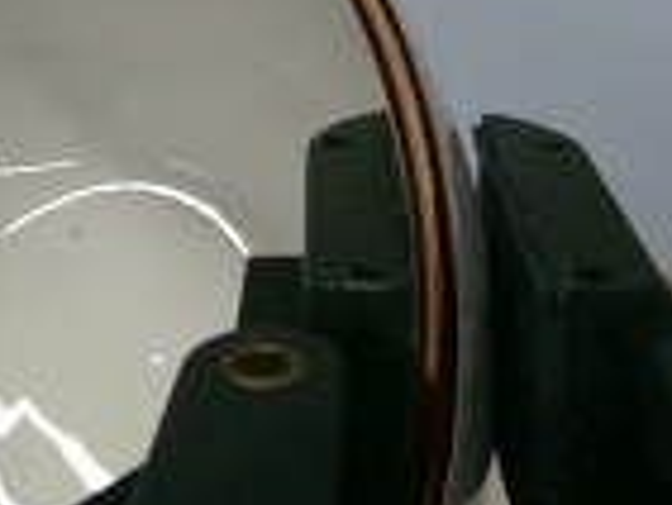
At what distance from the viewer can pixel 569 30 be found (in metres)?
0.277

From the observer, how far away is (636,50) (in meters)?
0.269

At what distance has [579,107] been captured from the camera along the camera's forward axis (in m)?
0.264

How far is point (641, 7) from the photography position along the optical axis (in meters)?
0.275
